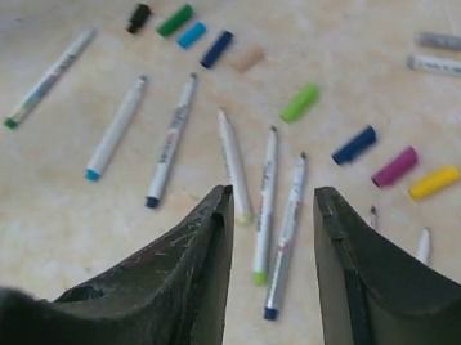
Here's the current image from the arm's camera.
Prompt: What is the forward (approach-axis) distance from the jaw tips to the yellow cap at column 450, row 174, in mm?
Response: approx. 143 mm

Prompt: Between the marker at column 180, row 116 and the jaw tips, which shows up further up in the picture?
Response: the marker at column 180, row 116

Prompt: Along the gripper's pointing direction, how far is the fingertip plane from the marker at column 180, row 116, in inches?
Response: approx. 8.7 in

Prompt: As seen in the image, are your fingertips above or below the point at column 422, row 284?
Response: above

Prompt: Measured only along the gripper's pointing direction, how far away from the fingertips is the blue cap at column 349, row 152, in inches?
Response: approx. 6.7 in

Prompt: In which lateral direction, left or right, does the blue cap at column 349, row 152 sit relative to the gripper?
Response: right

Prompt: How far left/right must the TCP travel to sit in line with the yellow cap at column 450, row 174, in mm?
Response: 130 mm right

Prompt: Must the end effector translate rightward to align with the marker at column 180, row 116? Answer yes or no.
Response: no

